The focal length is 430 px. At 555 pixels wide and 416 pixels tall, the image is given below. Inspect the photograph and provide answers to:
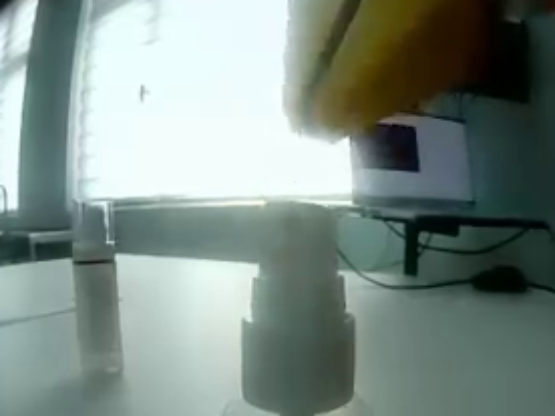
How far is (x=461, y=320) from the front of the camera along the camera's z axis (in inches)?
16.59

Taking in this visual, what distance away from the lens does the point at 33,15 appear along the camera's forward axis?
2.666m

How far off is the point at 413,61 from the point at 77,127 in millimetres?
2407

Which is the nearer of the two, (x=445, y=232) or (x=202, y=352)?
(x=202, y=352)

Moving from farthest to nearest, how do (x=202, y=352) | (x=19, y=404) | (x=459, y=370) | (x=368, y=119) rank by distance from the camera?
(x=202, y=352), (x=459, y=370), (x=19, y=404), (x=368, y=119)

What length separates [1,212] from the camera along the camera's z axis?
2.587 m

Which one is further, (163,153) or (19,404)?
(163,153)

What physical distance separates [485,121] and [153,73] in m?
1.437

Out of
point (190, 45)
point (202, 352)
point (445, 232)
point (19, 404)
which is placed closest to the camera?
point (19, 404)

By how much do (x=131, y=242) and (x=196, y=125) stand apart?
2.026 ft

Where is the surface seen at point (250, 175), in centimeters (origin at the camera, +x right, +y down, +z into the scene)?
(-9.9, -12.0, 157.0)

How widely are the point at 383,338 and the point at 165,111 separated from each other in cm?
165.2

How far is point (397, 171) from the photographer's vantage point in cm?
96.1

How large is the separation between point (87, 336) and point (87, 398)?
0.046m

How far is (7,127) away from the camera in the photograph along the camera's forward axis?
106.94 inches

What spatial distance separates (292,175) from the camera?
148.0 centimetres

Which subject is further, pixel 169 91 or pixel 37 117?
pixel 37 117

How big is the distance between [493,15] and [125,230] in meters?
1.975

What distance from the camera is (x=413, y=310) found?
471 millimetres

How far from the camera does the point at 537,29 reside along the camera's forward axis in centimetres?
89.6

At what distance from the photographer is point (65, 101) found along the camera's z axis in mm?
2211

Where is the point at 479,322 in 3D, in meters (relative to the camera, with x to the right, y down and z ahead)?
(0.217, 0.114, 0.407)

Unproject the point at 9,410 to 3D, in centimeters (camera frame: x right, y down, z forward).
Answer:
(-15.9, 11.0, 19.2)
